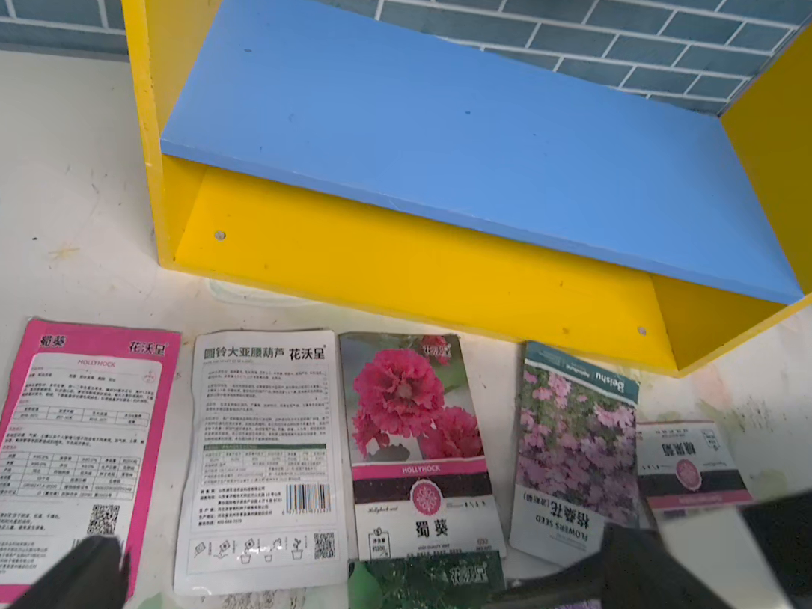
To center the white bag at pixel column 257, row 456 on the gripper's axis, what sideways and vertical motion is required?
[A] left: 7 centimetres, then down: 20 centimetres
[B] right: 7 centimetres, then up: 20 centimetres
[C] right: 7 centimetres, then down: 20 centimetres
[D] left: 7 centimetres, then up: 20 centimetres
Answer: A
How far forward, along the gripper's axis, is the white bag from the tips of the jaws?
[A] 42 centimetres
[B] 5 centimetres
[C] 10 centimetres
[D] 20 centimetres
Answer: D
